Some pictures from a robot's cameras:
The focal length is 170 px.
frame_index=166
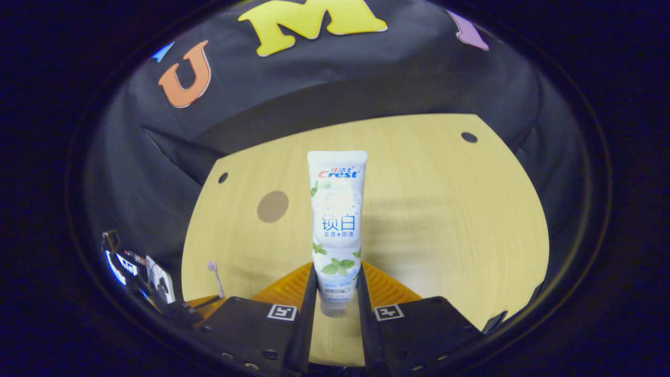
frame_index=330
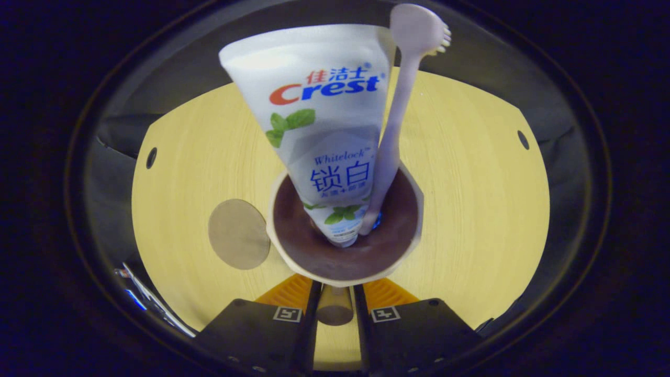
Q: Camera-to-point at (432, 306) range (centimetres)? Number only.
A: 5.4
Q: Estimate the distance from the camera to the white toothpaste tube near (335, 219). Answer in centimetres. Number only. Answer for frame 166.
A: 11.4
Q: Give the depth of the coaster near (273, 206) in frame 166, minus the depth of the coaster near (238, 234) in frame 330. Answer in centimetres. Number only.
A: 26.4
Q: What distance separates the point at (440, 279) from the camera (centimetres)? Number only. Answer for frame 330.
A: 14.0
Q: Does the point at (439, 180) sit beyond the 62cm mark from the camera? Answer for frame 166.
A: No.
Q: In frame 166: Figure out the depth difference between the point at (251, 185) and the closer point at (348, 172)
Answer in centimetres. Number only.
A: 38.1
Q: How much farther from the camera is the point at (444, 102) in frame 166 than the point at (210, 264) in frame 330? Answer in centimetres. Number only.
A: 26.8
